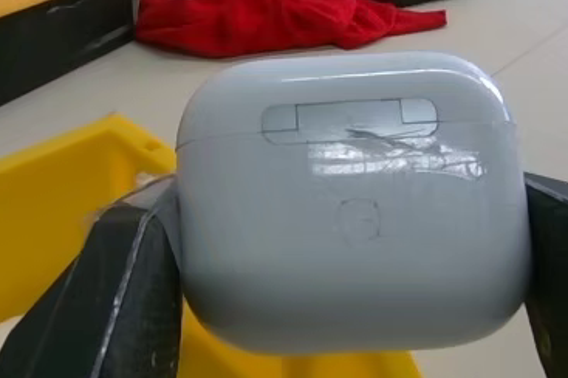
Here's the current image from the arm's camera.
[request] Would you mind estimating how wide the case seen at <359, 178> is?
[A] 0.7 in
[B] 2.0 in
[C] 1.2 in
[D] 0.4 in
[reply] B
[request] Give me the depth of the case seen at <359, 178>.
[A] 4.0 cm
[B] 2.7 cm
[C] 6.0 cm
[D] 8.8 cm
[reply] D
